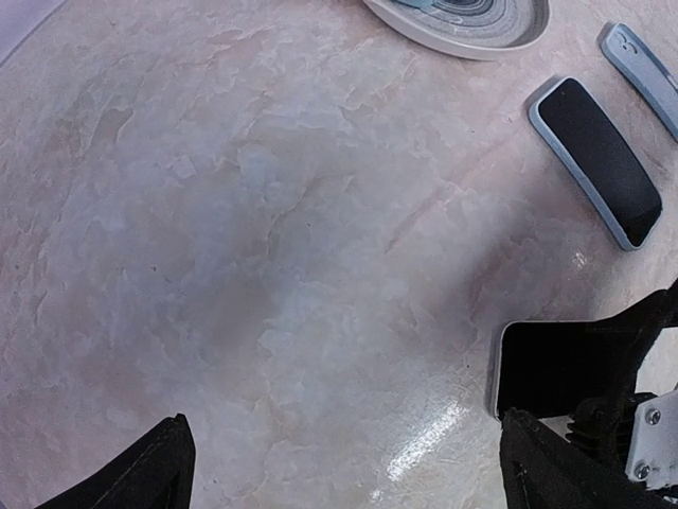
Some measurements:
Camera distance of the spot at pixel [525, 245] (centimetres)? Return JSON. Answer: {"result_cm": 24.5}
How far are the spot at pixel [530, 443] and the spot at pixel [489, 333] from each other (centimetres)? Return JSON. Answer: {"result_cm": 16.9}
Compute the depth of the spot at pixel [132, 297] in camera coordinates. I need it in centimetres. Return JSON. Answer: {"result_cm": 22.3}
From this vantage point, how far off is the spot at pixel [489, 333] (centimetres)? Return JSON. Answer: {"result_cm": 23.5}
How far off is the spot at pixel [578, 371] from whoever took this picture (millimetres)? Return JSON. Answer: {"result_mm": 225}
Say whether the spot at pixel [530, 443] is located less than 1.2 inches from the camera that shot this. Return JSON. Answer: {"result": false}
